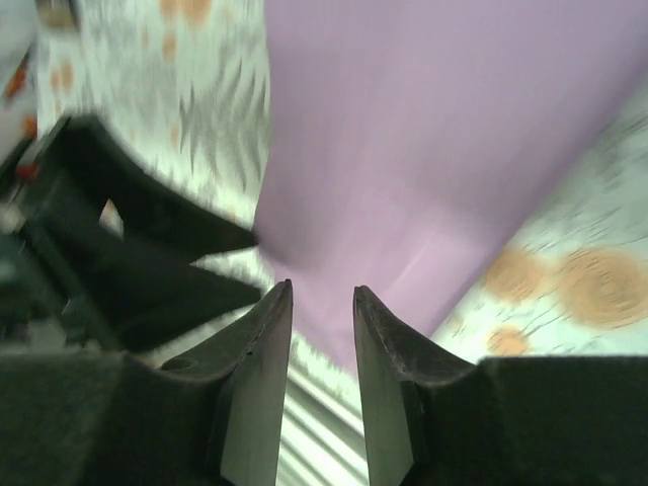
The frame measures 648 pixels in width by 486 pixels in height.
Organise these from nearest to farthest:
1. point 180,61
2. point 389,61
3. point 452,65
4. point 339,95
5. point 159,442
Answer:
point 159,442 < point 452,65 < point 389,61 < point 339,95 < point 180,61

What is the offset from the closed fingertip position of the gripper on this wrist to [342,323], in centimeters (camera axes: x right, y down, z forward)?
(1.3, 3.8, 12.7)

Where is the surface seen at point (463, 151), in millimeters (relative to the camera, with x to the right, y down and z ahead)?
(75, -49, 217)

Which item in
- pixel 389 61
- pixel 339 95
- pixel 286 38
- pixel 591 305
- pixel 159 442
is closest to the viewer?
pixel 159 442

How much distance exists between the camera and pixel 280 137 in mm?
297

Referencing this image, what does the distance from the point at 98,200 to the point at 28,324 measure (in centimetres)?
7.2

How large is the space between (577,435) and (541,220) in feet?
0.629

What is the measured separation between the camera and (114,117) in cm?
44.7

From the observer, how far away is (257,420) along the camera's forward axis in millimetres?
79

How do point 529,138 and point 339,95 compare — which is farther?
point 339,95

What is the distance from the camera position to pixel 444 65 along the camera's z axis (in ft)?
0.716

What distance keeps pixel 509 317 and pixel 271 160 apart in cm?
19.6

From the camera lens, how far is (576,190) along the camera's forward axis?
18.8 centimetres

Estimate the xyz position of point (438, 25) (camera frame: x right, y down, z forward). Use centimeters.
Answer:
(6.2, -11.9, 21.8)

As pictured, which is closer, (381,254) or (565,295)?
(565,295)

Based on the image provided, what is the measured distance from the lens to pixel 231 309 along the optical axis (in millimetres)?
223

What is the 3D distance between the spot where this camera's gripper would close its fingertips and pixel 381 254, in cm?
11.0

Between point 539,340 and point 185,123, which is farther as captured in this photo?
point 185,123

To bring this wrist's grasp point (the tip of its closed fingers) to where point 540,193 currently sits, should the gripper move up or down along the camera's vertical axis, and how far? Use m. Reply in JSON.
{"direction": "up", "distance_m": 0.043}

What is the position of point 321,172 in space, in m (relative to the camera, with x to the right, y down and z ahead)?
(-0.003, -0.047, 0.274)

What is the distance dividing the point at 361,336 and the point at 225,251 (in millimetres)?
167

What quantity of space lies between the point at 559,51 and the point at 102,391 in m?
0.224

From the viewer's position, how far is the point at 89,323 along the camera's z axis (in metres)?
0.185

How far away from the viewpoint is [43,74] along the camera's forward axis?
0.558 meters

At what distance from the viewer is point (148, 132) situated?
408 millimetres

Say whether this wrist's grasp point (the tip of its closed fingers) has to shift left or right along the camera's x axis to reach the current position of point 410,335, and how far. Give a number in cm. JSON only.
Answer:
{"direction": "right", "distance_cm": 2.2}

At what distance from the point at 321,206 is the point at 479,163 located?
0.108m
